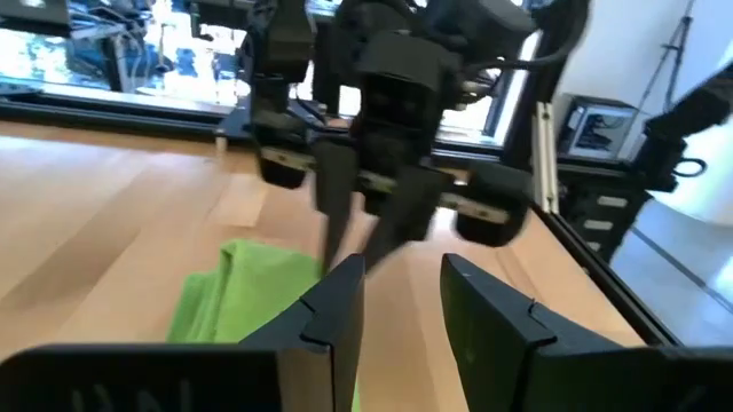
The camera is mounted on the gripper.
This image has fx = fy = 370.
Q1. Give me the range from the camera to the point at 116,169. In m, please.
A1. 0.412 metres

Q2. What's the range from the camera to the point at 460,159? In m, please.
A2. 0.547 metres

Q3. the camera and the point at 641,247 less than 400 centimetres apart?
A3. yes

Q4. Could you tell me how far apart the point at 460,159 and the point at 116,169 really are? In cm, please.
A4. 44.1 centimetres

